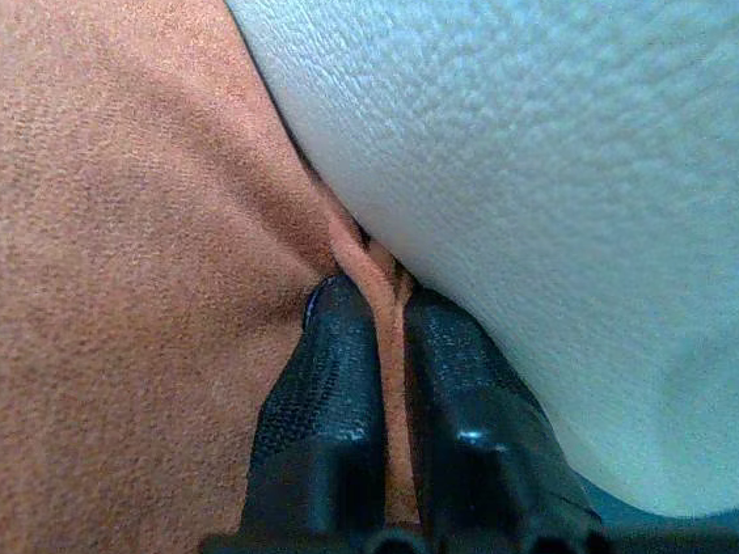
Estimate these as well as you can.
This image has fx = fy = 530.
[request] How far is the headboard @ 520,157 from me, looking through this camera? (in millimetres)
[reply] Roughly 57 millimetres.
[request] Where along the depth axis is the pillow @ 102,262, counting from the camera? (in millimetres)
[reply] 61 millimetres, roughly.
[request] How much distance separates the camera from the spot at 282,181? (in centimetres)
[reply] Roughly 8.5 centimetres from the viewpoint.
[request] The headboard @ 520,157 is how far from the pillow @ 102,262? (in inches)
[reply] roughly 1.9 inches
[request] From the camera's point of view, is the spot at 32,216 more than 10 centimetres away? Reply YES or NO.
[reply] NO
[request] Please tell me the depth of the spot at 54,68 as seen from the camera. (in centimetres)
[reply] Roughly 6.8 centimetres.
